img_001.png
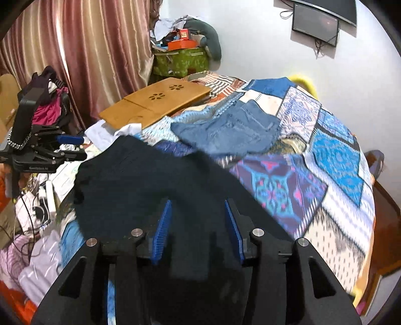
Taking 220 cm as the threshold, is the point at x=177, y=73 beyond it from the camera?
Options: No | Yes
No
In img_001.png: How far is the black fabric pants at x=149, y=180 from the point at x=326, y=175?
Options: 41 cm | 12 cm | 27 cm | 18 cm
41 cm
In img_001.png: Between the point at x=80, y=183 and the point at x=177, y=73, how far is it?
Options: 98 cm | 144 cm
144 cm
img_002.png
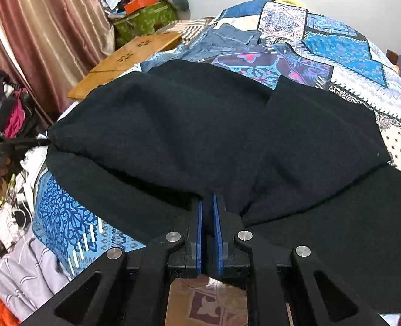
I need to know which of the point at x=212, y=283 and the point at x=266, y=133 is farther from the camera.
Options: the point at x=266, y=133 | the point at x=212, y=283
the point at x=266, y=133
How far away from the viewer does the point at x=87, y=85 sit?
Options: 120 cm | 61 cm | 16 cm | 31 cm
61 cm
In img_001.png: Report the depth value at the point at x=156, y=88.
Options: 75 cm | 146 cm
75 cm
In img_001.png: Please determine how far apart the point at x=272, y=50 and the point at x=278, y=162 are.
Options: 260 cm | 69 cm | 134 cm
134 cm
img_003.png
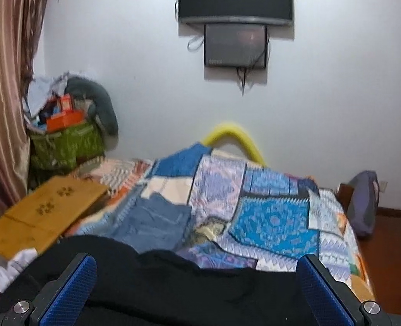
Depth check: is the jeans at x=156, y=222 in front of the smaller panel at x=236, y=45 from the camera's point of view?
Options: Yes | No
Yes
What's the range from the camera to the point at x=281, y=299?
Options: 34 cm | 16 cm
34 cm
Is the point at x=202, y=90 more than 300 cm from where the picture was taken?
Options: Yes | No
No
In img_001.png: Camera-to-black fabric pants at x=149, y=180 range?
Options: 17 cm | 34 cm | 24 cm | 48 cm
24 cm
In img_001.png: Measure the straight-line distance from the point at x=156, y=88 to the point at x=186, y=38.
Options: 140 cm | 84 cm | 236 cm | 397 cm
84 cm
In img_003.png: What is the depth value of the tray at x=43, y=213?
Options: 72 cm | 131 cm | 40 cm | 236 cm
72 cm
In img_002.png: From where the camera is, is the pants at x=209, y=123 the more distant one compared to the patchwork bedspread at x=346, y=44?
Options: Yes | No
No
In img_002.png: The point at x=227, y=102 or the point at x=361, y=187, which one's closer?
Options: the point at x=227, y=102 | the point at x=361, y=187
the point at x=361, y=187
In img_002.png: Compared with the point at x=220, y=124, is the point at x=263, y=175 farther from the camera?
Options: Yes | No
No
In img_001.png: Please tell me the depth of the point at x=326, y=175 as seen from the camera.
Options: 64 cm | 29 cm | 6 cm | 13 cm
29 cm
